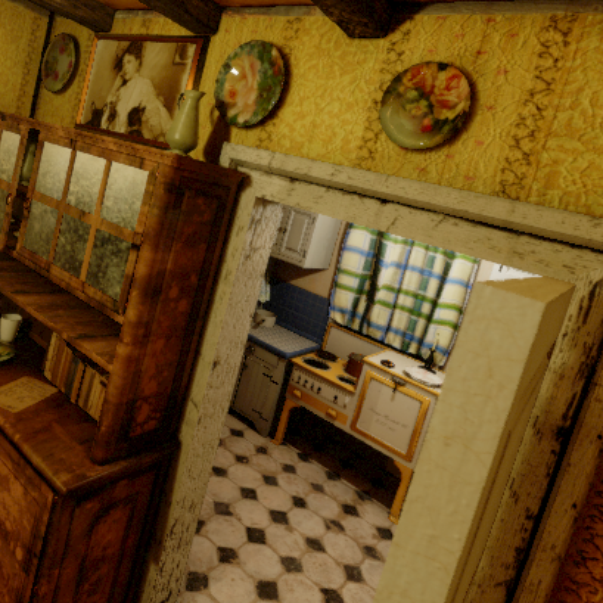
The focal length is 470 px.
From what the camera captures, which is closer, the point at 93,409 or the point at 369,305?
the point at 93,409

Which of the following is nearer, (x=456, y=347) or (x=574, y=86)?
(x=456, y=347)

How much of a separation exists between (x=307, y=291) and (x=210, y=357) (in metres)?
2.80

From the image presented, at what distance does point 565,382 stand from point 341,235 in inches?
131

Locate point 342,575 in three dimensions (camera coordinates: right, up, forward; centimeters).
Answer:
(22, -164, 322)

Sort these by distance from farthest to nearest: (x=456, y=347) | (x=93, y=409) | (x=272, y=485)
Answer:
(x=272, y=485) > (x=93, y=409) > (x=456, y=347)

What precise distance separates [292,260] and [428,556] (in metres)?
3.80

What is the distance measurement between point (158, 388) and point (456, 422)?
1613mm

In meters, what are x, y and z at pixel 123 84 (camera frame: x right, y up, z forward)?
(-0.98, 1.19, 2.35)

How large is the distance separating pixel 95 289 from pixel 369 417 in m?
2.67

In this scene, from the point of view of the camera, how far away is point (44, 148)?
6.54 ft

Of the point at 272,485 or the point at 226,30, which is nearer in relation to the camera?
the point at 226,30

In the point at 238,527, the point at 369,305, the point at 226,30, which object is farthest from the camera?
the point at 369,305

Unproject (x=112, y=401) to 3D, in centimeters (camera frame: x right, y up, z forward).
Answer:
(-73, -38, 181)

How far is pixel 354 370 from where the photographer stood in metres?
4.32

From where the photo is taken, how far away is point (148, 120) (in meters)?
2.26

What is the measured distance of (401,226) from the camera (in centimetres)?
165

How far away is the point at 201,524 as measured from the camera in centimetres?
318

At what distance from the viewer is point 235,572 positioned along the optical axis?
2.93 meters

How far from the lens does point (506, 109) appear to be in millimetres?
1500

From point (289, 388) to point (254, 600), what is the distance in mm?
1737

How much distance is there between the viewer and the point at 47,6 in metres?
2.15

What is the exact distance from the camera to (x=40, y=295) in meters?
2.25
